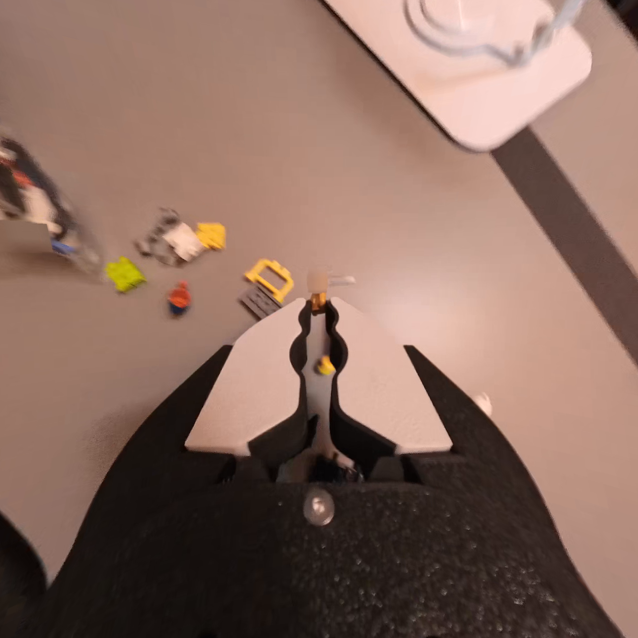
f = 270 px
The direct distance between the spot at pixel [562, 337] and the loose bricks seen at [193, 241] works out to twenty-seven centimetres.
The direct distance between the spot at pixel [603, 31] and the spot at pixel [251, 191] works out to thirty-six centimetres.
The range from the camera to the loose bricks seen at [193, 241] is eighteen centimetres.
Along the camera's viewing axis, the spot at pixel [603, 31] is twenty-five centimetres out.
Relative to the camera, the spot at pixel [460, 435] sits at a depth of seven centimetres.
